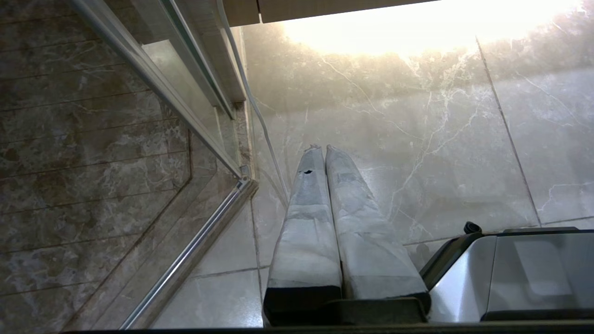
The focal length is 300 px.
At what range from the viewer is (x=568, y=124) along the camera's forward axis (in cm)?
56.5

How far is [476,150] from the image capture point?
1.808ft

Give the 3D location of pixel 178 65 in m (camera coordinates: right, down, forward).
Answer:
(-0.121, -0.108, 0.310)

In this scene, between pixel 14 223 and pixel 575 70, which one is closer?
pixel 14 223

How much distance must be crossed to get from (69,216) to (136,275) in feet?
0.52

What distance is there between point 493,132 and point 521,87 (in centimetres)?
11.5

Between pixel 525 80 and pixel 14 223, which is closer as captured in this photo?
pixel 14 223

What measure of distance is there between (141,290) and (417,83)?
23.92 inches

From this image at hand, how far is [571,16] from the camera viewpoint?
616 mm

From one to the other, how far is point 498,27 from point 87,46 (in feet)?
2.71

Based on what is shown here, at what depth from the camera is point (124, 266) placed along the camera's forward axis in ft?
1.60

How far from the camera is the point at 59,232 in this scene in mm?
503

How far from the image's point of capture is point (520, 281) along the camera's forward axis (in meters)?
0.31

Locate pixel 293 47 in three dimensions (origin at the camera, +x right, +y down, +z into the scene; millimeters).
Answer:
(-6, -249, 608)

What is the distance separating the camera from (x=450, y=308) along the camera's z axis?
0.983 ft

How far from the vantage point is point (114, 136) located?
0.55m

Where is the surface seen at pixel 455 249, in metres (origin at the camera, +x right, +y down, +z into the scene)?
(0.172, 0.085, 0.325)

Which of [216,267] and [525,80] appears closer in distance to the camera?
[216,267]

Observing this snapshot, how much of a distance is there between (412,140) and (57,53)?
710 millimetres

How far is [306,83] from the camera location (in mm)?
589

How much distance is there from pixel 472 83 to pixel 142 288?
69.1 centimetres
